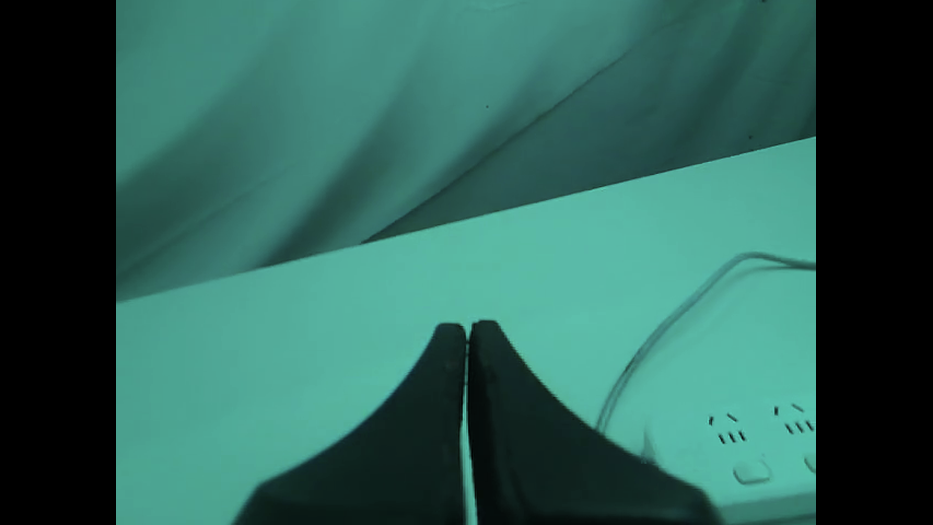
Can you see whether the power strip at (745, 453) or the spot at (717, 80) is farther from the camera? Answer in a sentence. Ranking the power strip at (745, 453) and the spot at (717, 80) by depth, the farther comes out as the spot at (717, 80).
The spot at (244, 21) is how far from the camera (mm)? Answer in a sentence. Seen from the camera, the spot at (244, 21) lies at a depth of 761 mm.
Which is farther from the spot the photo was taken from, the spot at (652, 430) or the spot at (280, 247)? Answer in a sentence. Between the spot at (652, 430) and the spot at (280, 247), the one lying at greater depth is the spot at (280, 247).
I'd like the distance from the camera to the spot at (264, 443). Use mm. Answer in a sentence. As far as I can tell, the spot at (264, 443) is 448 mm from the camera.
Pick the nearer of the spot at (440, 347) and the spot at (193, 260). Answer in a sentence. Looking at the spot at (440, 347) and the spot at (193, 260), what sits nearer the lens is the spot at (440, 347).
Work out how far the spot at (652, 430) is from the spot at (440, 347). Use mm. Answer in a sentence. The spot at (440, 347) lies at a distance from the spot at (652, 430) of about 297 mm.
